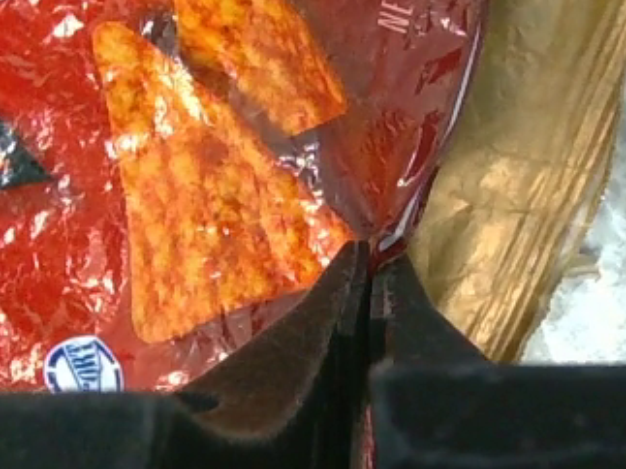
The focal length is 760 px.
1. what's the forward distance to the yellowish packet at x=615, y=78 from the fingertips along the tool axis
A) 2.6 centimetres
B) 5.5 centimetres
A
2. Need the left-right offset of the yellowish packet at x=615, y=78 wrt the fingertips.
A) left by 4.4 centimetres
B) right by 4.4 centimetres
B
